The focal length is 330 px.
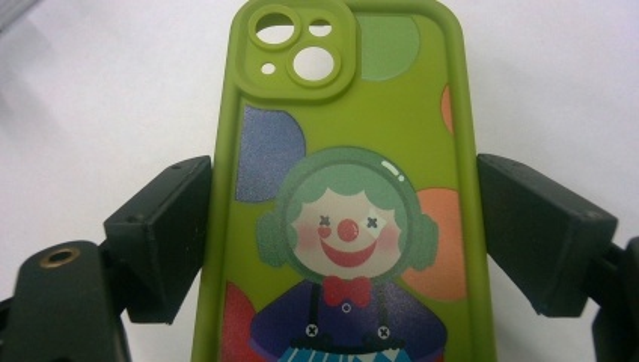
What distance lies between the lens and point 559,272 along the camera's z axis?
6.5cm

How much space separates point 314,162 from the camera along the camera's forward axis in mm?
91

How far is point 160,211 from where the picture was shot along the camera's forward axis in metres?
0.07

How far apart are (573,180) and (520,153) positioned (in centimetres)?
2.0

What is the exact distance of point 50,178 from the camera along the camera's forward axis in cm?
18.5

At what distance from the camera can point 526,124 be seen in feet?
0.43

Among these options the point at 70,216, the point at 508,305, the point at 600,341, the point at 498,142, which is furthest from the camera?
the point at 70,216

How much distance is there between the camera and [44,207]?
0.588ft

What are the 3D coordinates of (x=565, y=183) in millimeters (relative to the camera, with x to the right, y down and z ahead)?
(92, 0, 120)

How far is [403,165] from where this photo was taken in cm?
9.0

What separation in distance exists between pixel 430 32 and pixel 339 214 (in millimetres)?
63

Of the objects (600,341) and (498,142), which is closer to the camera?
(600,341)

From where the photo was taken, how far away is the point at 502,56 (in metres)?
0.14

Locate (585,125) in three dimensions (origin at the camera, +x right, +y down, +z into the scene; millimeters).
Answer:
(103, -22, 125)

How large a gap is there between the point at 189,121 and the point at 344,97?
111mm

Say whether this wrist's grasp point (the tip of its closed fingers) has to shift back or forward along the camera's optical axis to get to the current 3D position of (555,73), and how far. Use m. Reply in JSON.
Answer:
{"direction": "forward", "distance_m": 0.023}

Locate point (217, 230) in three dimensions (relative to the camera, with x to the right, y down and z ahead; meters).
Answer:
(-0.027, 0.013, 0.087)

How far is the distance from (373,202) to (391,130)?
0.02m

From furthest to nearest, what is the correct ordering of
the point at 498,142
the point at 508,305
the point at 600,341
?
1. the point at 498,142
2. the point at 508,305
3. the point at 600,341

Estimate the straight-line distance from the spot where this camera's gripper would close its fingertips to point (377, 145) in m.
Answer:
0.03

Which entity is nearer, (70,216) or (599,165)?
(599,165)

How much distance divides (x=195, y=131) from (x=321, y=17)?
10.1 centimetres

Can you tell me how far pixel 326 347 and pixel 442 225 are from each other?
0.04 metres

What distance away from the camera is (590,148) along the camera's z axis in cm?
12.2

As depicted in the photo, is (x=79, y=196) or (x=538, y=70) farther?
(x=79, y=196)

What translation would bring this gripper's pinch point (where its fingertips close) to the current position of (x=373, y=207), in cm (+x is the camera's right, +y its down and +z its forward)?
(0.6, -0.1, -2.5)

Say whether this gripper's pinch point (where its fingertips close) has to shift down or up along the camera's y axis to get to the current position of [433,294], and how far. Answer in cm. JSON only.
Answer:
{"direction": "down", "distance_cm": 2.0}
